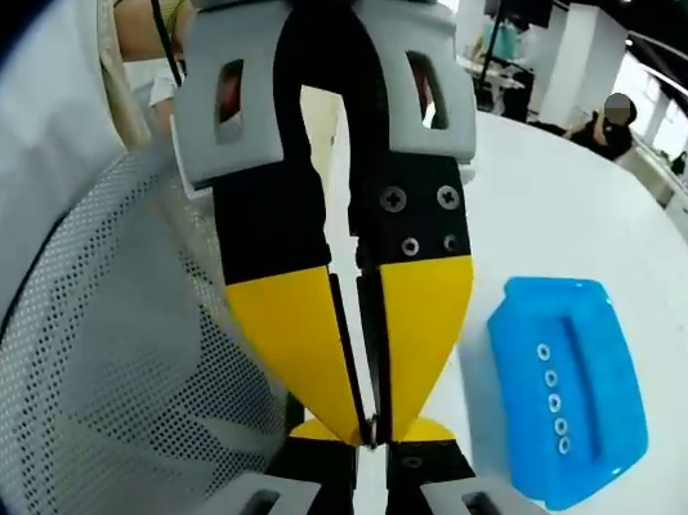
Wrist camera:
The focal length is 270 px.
[INFO] range delta the surface at (331,233) minus the surface at (370,408): 0.11 m
[INFO] range delta the surface at (535,130) minus the surface at (593,268): 0.34 m
[INFO] range delta the surface at (585,149) minus the surface at (354,267): 0.34 m
[INFO] the surface at (407,465) distance from the surface at (585,149): 1.02 m
[INFO] point-to-point distance the surface at (370,408)–the surface at (535,130): 0.83 m
